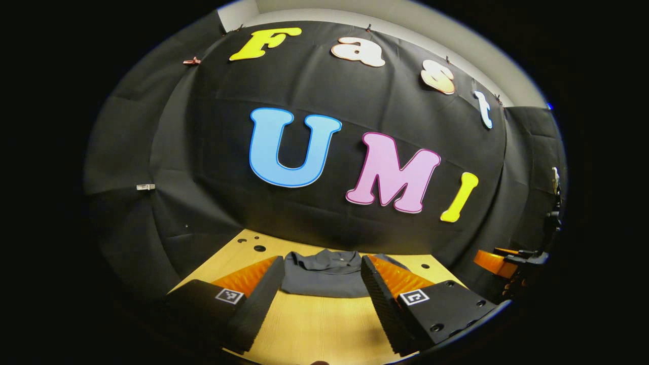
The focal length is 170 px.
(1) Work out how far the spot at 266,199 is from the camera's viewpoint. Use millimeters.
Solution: 625
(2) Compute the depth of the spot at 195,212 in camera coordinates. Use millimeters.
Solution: 588
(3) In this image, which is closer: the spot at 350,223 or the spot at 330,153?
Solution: spot at 330,153
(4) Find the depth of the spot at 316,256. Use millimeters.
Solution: 648
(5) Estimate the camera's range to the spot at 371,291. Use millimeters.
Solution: 98
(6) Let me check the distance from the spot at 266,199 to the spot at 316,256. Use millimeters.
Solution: 346
